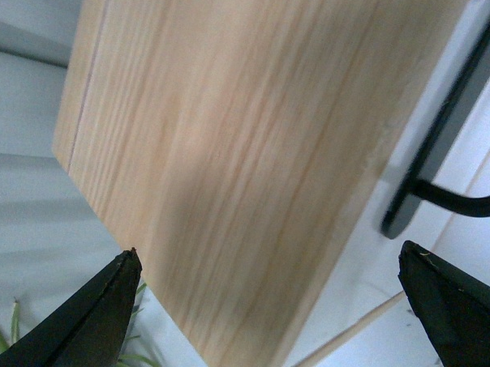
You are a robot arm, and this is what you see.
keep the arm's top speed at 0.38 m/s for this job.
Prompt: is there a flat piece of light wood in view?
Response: yes, a big light wood piece runs across the photo.

Prompt: Guess how far the spot at pixel (446, 132) is from the lens. I need it in cm.
Response: Approximately 11.2cm.

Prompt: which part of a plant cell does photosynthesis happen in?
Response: the chloroplast

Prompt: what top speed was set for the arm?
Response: the arm's top speed is set to 0.38 m/s.

Prompt: what correction lines the end effector up with the spot at pixel (446, 132)? horizontal and vertical
I need it in cm.
Response: 6.6cm right / 2.7cm up.

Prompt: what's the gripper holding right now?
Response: nothing, as far as i can see

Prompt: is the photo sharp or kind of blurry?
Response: kind of blurry

